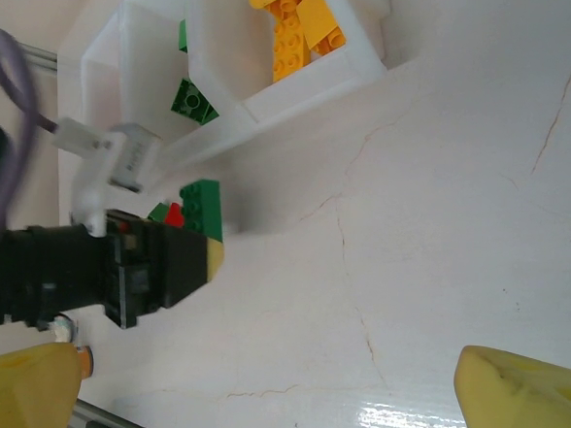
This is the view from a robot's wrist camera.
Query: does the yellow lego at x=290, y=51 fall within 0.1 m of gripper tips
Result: no
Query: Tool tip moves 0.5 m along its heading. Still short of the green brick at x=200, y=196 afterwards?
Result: no
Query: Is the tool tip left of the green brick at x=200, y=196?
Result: no
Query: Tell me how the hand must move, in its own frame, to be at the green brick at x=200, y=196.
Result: left 0.055 m, down 0.049 m, forward 0.227 m
